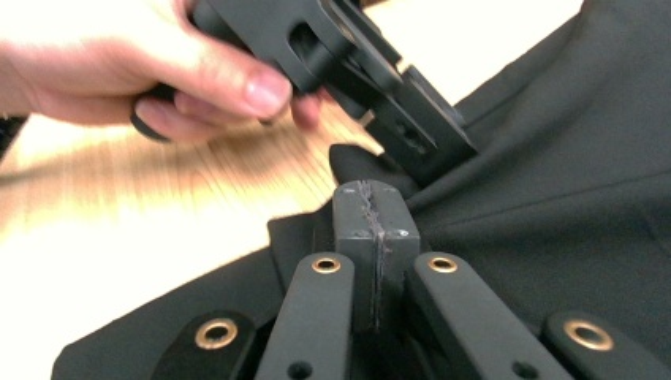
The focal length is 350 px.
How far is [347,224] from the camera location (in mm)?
90

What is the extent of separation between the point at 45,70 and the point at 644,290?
0.234 m

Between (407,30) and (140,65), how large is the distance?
0.197 m

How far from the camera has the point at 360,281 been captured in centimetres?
8.7

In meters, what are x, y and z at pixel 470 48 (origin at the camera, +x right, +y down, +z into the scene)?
(0.092, -0.096, 0.232)

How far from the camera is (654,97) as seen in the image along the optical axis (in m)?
0.173

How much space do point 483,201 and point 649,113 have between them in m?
0.096

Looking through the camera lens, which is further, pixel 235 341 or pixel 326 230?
pixel 326 230

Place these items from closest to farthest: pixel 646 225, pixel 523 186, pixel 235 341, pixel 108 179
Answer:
pixel 235 341 < pixel 646 225 < pixel 523 186 < pixel 108 179

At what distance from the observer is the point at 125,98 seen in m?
0.166

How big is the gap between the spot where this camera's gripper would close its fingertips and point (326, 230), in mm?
50

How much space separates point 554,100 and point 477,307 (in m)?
0.164

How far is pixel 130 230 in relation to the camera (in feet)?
0.605

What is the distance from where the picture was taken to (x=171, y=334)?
127mm

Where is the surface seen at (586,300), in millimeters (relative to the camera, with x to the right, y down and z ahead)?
(83, 36, 113)

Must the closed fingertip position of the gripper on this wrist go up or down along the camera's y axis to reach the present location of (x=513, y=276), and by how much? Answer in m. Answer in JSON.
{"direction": "down", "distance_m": 0.026}

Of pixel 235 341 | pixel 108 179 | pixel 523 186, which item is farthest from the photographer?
pixel 108 179

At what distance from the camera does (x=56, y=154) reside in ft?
0.789

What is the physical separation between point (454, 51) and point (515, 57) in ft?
0.124

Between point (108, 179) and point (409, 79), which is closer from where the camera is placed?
point (409, 79)

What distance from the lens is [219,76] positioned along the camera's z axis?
0.127m

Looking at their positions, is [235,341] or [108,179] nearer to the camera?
[235,341]

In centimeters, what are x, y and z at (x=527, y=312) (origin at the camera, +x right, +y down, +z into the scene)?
(6.6, 4.2, 11.6)

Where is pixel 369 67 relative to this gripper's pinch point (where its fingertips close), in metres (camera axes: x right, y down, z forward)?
(0.004, -0.052, 0.014)

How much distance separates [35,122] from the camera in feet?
0.895

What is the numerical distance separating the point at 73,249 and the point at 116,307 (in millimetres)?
53

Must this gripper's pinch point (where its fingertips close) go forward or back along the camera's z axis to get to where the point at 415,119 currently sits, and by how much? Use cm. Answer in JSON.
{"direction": "forward", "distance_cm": 3.9}
